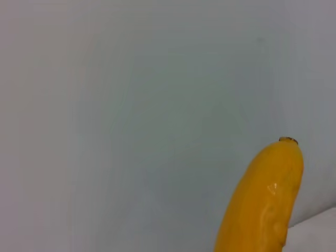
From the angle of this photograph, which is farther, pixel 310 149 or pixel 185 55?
pixel 310 149

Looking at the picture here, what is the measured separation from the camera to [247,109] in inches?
15.96

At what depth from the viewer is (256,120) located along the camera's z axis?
419 mm

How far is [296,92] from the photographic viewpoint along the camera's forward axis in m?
0.435

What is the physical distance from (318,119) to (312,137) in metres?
0.028

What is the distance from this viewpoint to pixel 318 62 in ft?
1.424

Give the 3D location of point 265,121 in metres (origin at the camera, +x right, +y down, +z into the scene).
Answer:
(0.134, -0.008, 0.426)

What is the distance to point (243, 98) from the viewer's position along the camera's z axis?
0.396 m

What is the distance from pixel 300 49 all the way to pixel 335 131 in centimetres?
16.6

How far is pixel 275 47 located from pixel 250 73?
0.045 m

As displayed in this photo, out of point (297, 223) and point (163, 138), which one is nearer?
point (163, 138)

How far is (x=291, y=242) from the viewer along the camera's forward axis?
486 mm

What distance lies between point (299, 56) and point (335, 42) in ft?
0.213

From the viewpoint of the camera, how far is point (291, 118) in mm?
447

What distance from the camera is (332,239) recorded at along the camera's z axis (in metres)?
0.491

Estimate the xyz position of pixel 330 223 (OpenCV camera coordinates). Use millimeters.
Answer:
(269, 157, 523)
